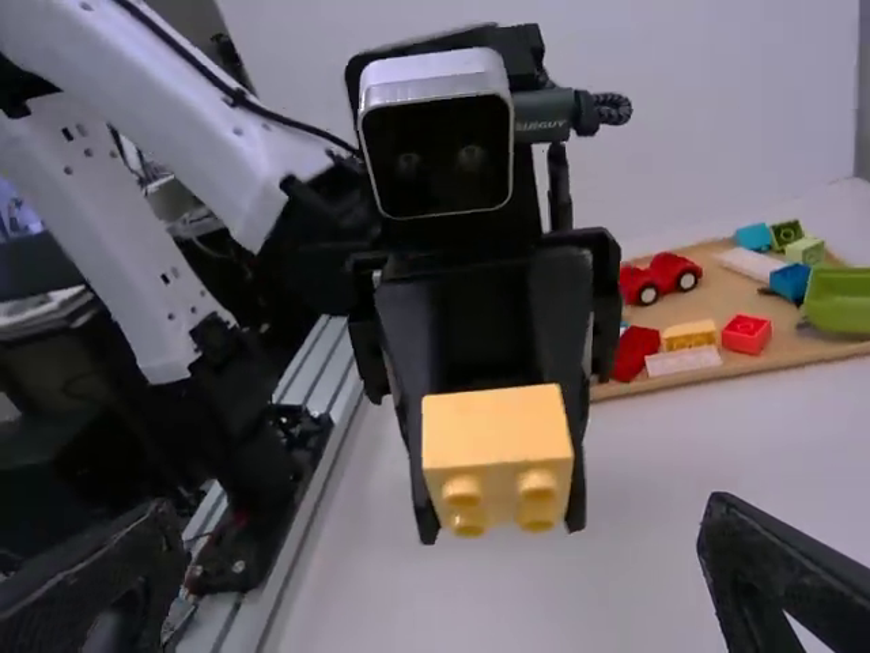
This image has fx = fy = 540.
[request] Is the robot's tool lined up with the block at <499, 441>, allowing 3 cm of error? (Y/N)
[reply] Y.
[request] If the gripper moves 1 cm in the direction it points, is it still short of the block at <499, 441>, or not? (Y/N)
[reply] Y.
